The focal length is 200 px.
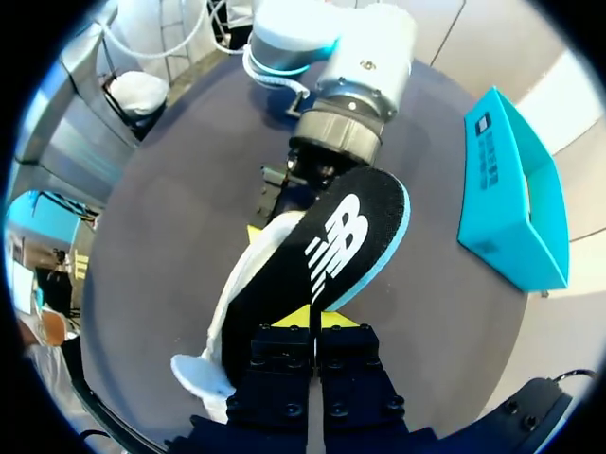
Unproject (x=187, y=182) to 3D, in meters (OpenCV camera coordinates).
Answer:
(-0.204, -0.080, 0.260)

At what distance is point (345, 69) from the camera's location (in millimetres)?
141

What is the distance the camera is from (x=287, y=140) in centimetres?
28.6

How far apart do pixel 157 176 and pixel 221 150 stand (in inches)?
5.18

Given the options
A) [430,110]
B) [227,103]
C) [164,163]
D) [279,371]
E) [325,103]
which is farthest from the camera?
[430,110]

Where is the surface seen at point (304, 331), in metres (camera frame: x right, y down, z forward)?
(-0.005, 0.044, 0.081)

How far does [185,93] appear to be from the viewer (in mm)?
305

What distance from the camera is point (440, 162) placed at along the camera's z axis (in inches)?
11.88

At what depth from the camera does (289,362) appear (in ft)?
0.22

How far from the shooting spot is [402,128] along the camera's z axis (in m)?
0.31

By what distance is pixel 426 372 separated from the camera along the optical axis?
0.22 meters

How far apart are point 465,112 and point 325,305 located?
61.0cm

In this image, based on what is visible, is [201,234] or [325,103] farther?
[201,234]

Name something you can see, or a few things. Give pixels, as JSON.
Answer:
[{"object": "insole", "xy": [331, 236]}]

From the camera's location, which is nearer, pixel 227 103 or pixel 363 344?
pixel 363 344

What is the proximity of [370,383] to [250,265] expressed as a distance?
122mm

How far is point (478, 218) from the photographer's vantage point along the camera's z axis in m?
0.23

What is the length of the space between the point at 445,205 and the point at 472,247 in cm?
8.5
